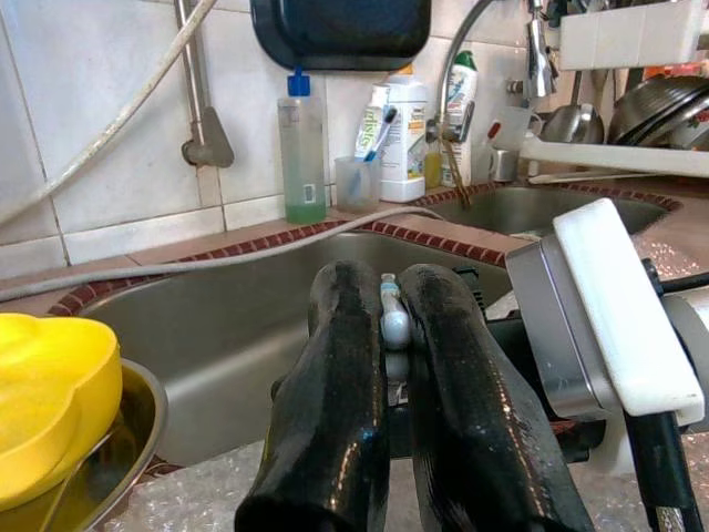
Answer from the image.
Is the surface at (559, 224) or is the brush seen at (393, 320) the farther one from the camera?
The surface at (559, 224) is further.
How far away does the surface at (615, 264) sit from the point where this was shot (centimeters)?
The depth is 9.9 centimeters.
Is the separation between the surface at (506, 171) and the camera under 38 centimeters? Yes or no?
no
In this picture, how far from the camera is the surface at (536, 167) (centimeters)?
Depth: 95.4 centimeters.
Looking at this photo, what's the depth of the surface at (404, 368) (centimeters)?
8.9 centimeters from the camera.
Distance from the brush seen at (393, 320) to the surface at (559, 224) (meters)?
Straight line: 0.051 meters.
